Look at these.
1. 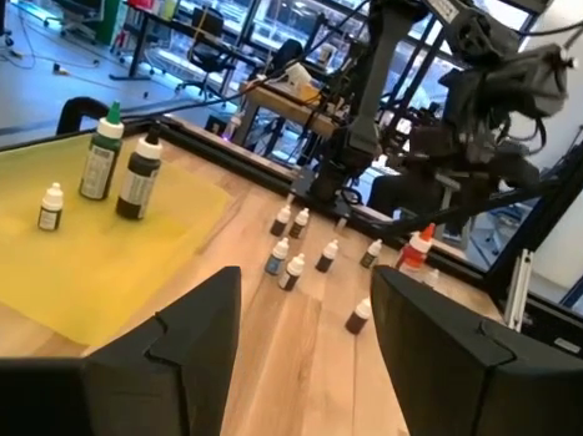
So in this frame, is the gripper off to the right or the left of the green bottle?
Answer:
right
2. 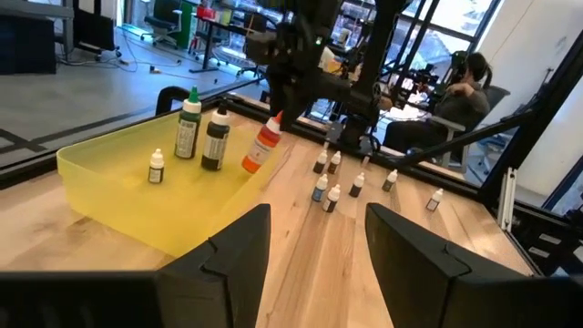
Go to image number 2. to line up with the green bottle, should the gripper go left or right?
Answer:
left
